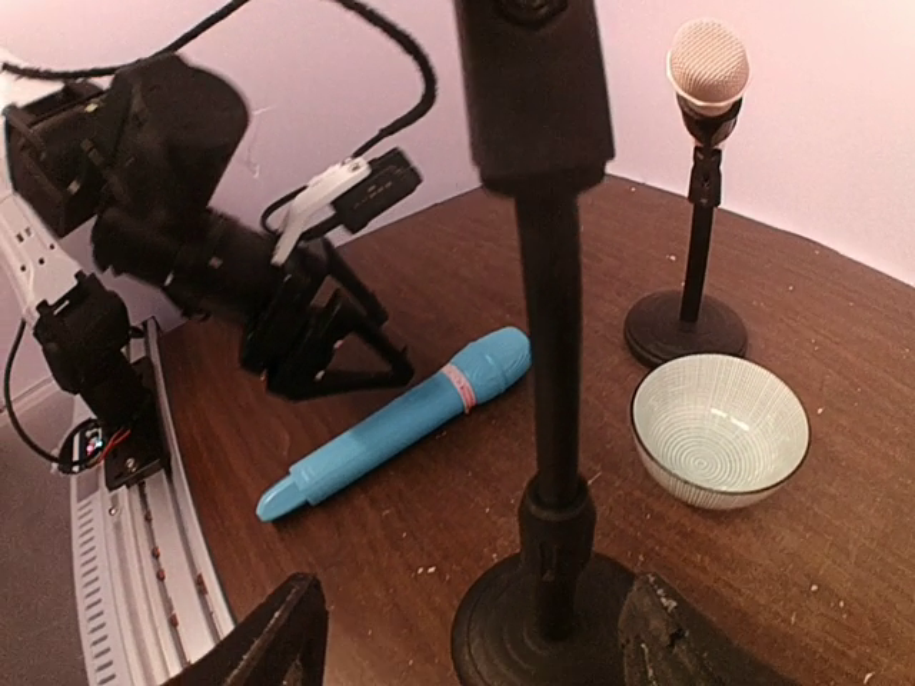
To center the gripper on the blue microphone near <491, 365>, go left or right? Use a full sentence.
Relative to the end effector, the blue microphone near <491, 365> falls on the right.

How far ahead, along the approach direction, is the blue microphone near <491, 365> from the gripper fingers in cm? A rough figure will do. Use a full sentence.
The forward distance from the fingertips along the gripper's pointing direction to the blue microphone near <491, 365> is 25 cm.

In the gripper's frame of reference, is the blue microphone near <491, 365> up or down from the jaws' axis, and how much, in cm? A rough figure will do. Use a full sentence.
The TCP, moving up or down in the gripper's frame to center on the blue microphone near <491, 365>, needs to go 7 cm down.

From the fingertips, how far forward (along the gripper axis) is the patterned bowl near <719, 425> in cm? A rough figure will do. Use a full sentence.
Measured along the approach axis, the fingertips are short of the patterned bowl near <719, 425> by 18 cm.

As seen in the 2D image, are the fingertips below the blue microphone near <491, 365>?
Yes.

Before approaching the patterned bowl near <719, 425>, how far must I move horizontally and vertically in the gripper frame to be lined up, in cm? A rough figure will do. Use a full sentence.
Aligning the claw with the patterned bowl near <719, 425> in the gripper's own frame takes 17 cm right and 8 cm down.

